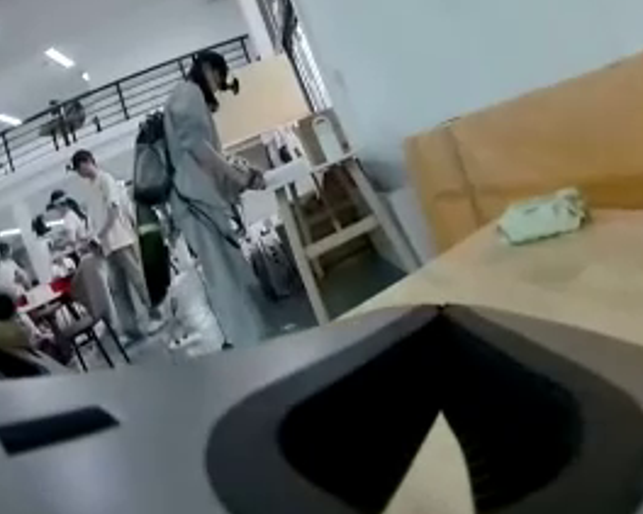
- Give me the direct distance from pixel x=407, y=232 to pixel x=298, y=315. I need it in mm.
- 895 millimetres
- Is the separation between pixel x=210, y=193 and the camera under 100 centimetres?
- No
